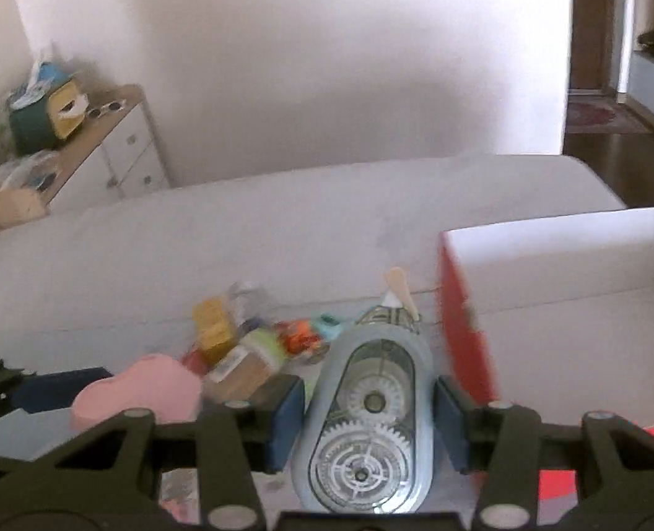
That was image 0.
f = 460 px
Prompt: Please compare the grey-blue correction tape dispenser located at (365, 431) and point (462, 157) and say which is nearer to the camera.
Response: The closer one is the grey-blue correction tape dispenser located at (365, 431).

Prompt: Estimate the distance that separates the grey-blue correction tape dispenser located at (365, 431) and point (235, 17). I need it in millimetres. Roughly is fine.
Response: That's roughly 1197 mm.

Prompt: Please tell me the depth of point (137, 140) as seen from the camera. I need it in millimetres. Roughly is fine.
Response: Approximately 1142 mm.

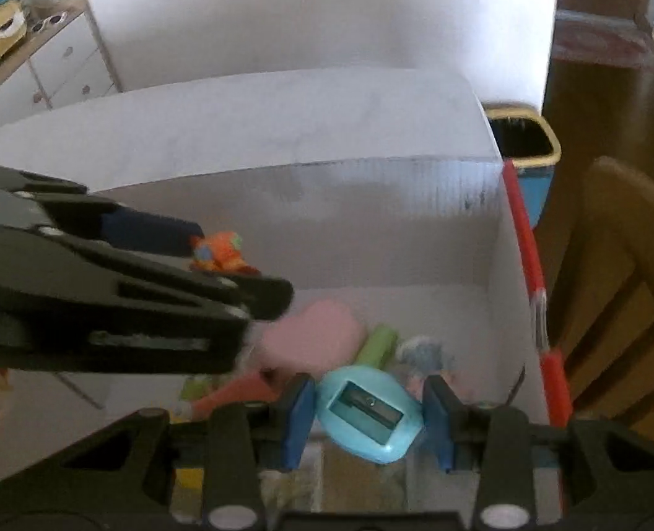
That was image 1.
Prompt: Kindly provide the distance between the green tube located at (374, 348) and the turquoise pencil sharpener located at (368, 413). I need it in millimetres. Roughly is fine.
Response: I'd say 131 mm.

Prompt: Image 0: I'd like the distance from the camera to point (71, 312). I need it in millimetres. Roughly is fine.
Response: Looks like 523 mm.

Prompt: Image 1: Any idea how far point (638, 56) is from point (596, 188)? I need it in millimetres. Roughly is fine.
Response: It's about 2231 mm.

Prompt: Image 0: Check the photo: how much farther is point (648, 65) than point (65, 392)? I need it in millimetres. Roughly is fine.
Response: Something like 1816 mm.

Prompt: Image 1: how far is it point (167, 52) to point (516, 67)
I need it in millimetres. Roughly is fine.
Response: Somewhere around 948 mm.

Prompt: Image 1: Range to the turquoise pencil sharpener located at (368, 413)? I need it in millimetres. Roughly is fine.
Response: The camera is 128 mm from the turquoise pencil sharpener located at (368, 413).

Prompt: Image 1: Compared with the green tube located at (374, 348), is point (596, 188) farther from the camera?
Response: yes

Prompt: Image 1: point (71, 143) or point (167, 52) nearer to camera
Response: I'd say point (71, 143).

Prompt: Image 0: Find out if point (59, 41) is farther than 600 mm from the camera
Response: yes

